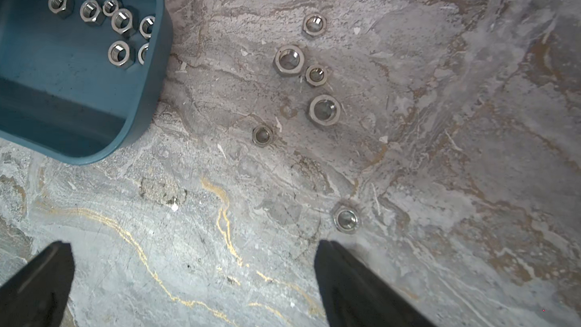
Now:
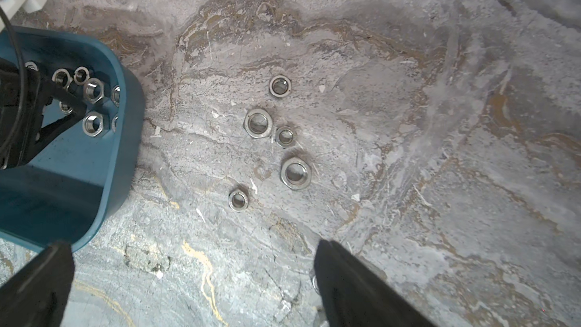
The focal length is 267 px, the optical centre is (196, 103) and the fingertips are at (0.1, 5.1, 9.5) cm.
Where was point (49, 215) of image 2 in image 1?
[66, 138]
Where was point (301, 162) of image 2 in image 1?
[331, 99]
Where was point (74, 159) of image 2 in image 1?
[95, 90]
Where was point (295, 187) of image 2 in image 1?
[322, 127]
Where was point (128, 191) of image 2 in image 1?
[149, 124]
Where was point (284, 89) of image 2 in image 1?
[319, 28]
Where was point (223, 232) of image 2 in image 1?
[244, 169]
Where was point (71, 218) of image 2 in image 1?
[88, 142]
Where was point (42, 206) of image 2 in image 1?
[60, 131]
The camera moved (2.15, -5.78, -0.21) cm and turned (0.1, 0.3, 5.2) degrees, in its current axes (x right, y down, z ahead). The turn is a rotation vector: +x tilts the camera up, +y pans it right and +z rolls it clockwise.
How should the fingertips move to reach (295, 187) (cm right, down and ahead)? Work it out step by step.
Same point in image 1: (322, 127)
Lens distortion: small
Corrected for the turn = (322, 127) rotated by (-0.1, -0.3, -5.2) degrees = (322, 116)
Shift in y = 116 − 187 = -71 px
Pixels from centre = 116 − 103 = 13 px
Depth = (focal length × move down − pixels from centre × move ahead) / shift = (267 × (-5.78) − 13 × (-0.21)) / (-71) = (-1543.26 − (-2.73)) / (-71) = -1540.53 / (-71) = 21.7 cm
Right of the camera ≈ 8.1 cm
Down from the camera ≈ 6.5 cm
From the fingertips = (right, down, depth) − fingertips = (8.1, 6.5, 21.7) − (0.1, 5.1, 9.5) = (8.0, 1.4, 12.2) cm
If I closed now, would that point be between the fingertips? no
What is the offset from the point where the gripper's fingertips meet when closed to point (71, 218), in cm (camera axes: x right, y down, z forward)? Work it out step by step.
Same point in image 1: (88, 142)
Lens distortion: small, but non-square pixels can throw off triangulation
Depth by eye ≈ 24.6 cm
Right of the camera ≈ -11.5 cm
Down from the camera ≈ 9.9 cm
From the fingertips = (right, down, depth) − fingertips = (-11.5, 9.9, 24.6) − (0.1, 5.1, 9.5) = (-11.6, 4.8, 15.1) cm
If I closed now, would that point be between the fingertips? no
